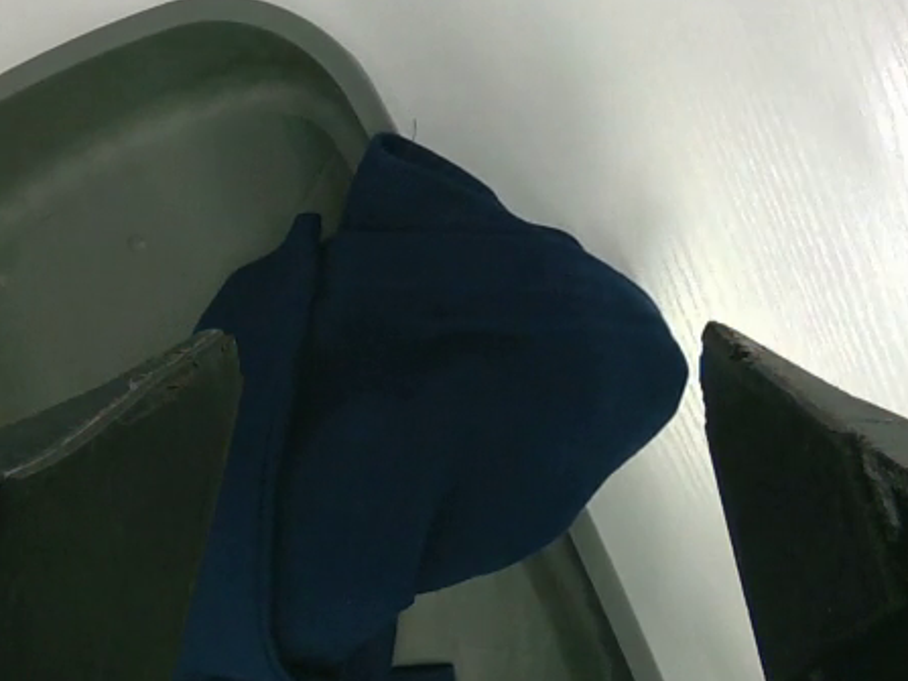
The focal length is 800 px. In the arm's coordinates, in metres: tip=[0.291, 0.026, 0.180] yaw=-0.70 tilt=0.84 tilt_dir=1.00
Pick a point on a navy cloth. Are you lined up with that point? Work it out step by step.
Navy cloth: pixel (449, 389)
Going straight down, the gripper lands at: (511, 299)
Offset right in the picture ≈ -0.017 m
Offset up in the picture ≈ -0.025 m
Picture right, in the arm's axes = (cos(yaw), sin(yaw)) = (cos(-0.70), sin(-0.70)) = (0.765, -0.644)
Picture up, in the arm's axes = (-sin(yaw), cos(yaw)) = (0.644, 0.765)
Move = offset right × picture right + offset up × picture up = -0.017 × (0.765, -0.644) + (-0.025) × (0.644, 0.765) = (-0.029, -0.008) m
Target = tip + move = (0.291, 0.026) + (-0.029, -0.008) = (0.262, 0.018) m
Distance to move = √((-0.029)² + (-0.008)²) = 0.030 m
Lined up (within 0.02 m)? 0.030 ≥ 0.02, so no
